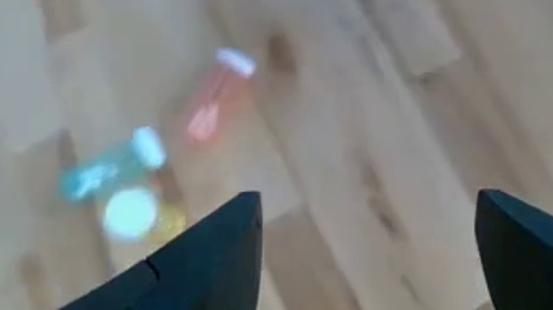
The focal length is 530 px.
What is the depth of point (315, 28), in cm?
37.1
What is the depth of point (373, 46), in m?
0.364
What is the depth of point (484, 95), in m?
0.349
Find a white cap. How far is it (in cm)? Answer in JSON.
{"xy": [132, 209], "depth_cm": 34.5}
